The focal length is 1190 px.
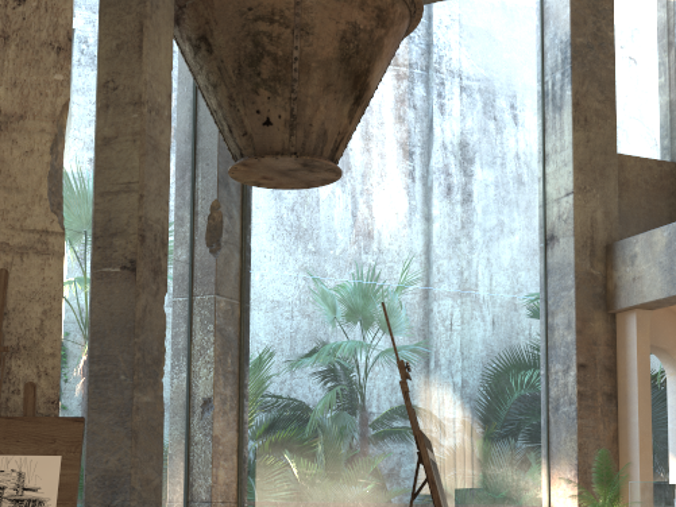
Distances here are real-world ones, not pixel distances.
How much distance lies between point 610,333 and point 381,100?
44386 millimetres

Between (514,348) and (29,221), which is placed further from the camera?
(514,348)

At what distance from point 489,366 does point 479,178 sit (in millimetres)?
9043

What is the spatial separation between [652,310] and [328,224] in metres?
41.2

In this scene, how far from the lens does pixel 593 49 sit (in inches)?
508

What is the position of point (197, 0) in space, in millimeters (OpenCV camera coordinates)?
(-963, -1718, 8325)

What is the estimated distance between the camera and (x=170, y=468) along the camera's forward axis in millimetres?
38955

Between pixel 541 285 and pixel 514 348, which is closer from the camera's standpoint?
pixel 541 285

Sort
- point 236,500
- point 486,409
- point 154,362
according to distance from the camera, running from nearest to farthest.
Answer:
point 154,362, point 236,500, point 486,409

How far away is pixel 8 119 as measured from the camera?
15.8 ft

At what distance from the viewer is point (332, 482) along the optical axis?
153 ft

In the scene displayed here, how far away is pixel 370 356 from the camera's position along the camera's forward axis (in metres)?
49.1

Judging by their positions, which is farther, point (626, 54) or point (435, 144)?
point (626, 54)

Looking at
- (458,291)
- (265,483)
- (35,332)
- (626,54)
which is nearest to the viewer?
(35,332)

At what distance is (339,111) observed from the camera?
8.45m

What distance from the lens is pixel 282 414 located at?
4939 centimetres

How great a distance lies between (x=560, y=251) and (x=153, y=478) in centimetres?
713

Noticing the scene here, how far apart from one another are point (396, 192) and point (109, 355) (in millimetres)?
49373

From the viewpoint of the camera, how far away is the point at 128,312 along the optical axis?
20.9 feet

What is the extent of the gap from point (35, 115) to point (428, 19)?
53510mm

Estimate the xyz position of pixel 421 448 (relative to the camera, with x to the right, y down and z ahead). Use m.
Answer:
(0.33, 0.77, 4.63)

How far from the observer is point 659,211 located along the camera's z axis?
511 inches

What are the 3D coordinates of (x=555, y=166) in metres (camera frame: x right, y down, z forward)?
(2.30, -0.91, 12.79)
